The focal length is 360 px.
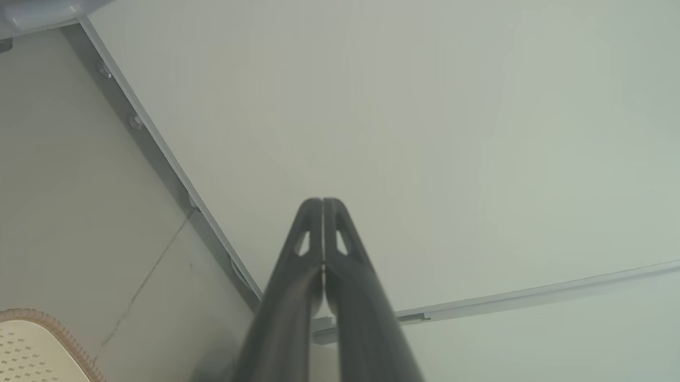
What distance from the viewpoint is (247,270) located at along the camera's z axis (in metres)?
0.969

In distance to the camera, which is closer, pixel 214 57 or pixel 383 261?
pixel 214 57

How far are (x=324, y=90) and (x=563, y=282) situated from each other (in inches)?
31.59

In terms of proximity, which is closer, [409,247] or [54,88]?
[54,88]

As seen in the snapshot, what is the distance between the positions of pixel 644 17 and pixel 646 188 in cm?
37.7

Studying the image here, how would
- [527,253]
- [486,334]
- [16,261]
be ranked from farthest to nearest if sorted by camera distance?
[486,334] → [527,253] → [16,261]

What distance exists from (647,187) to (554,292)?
357mm

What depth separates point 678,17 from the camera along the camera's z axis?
576 mm

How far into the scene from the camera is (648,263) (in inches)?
35.12

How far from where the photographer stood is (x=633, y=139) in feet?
2.313

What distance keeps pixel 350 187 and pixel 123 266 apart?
0.486 m

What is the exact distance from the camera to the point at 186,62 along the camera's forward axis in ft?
2.151

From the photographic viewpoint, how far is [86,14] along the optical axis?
0.601 metres

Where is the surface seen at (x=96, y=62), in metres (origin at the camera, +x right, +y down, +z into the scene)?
(-0.513, -0.271, 0.716)

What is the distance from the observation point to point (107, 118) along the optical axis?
713 millimetres

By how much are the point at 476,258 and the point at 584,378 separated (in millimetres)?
701

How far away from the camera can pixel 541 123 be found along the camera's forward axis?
0.699 metres

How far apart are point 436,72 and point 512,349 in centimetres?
91.7

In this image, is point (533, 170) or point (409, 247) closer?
point (533, 170)

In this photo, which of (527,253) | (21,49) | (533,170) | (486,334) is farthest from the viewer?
(486,334)

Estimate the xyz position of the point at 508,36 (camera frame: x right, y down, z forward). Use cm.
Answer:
(29.2, -26.8, 61.3)

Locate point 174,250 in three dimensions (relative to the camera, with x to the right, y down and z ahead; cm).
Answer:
(-38.5, 14.0, 81.7)

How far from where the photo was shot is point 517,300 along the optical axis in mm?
992
